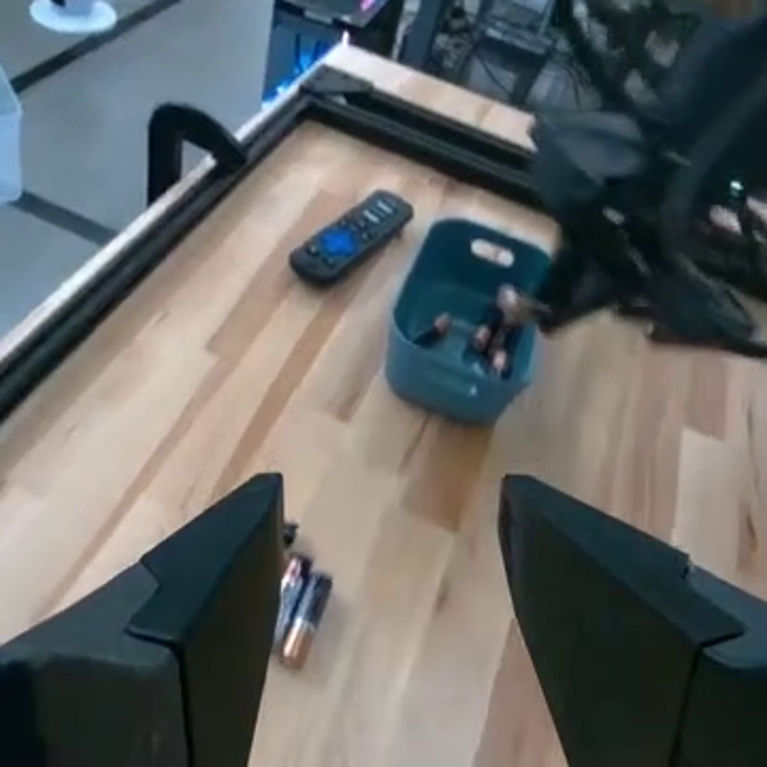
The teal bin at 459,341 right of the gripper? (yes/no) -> yes
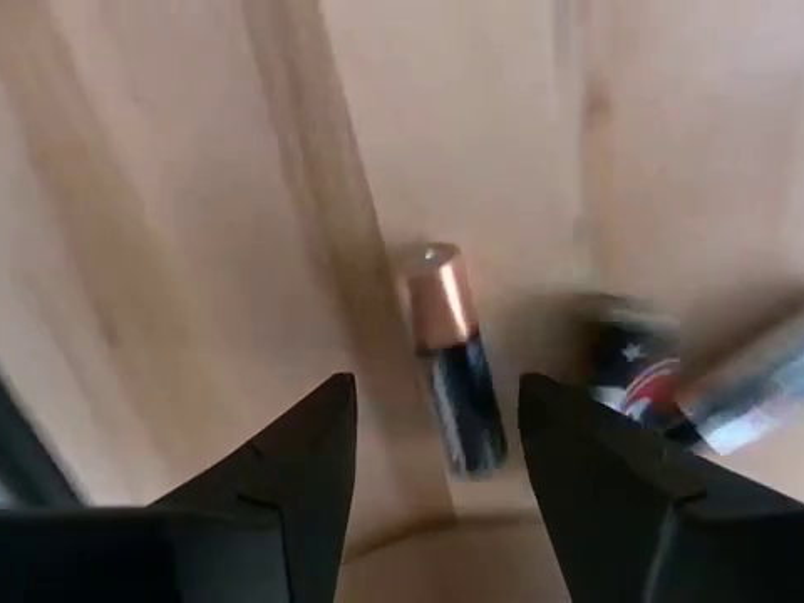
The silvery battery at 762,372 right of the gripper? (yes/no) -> yes
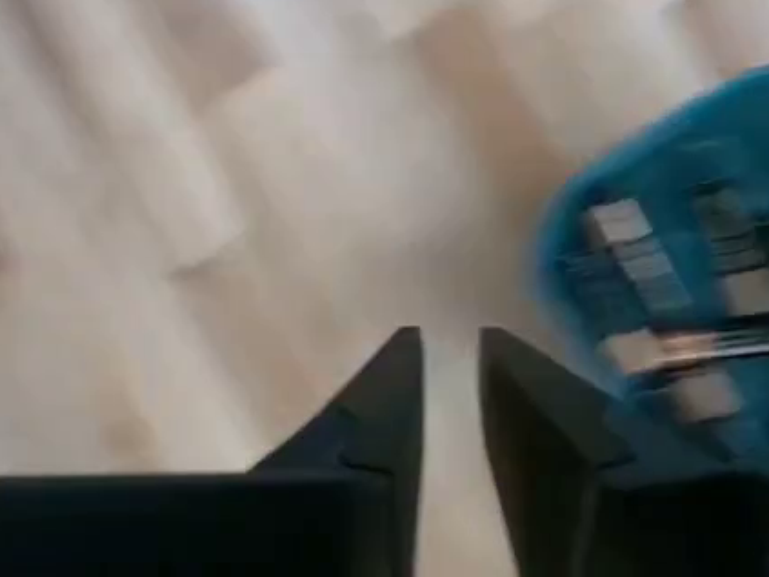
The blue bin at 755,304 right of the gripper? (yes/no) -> yes
